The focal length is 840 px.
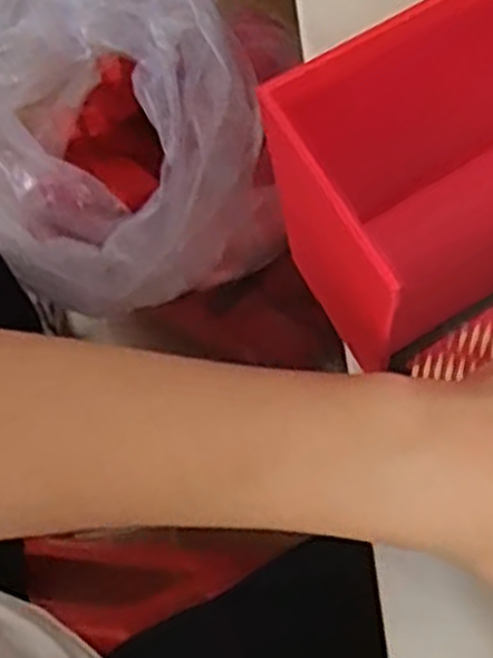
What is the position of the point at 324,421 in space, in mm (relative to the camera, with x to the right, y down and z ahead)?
(23, 26, 249)

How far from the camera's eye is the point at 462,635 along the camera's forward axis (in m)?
0.332

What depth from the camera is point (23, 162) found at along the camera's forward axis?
0.864 m

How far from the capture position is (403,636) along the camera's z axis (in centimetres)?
33.5

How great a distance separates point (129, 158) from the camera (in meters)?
1.054

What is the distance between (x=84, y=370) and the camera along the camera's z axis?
0.933 feet

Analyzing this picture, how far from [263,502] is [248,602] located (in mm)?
363

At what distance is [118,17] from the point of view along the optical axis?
75.9 cm

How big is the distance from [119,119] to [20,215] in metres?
0.211

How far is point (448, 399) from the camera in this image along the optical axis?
0.827 feet

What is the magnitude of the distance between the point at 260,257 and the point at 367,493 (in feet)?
2.156

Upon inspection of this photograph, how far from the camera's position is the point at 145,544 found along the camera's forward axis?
3.065 ft

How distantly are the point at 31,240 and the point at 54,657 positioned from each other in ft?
1.536

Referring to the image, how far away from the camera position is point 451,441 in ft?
0.807

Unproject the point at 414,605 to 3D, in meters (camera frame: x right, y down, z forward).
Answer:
(0.066, 0.107, 0.335)

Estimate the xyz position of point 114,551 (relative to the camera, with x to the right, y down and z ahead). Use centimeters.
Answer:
(-13.4, 23.0, 93.3)
